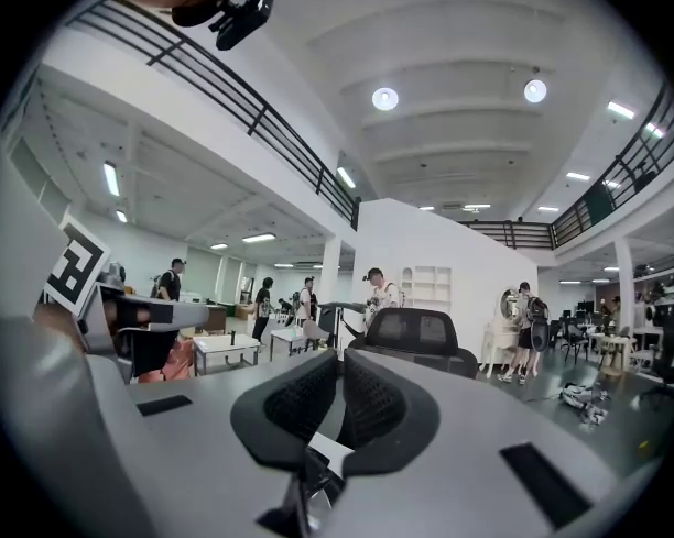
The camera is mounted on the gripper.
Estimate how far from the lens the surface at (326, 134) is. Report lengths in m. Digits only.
3.457

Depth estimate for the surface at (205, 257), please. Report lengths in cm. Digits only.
491.5

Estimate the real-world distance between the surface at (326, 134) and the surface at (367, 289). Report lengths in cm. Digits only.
390.2

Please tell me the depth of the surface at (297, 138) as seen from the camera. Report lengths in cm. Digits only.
243.2

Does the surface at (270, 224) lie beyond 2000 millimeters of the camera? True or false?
True.

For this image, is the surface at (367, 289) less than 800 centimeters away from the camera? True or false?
True.

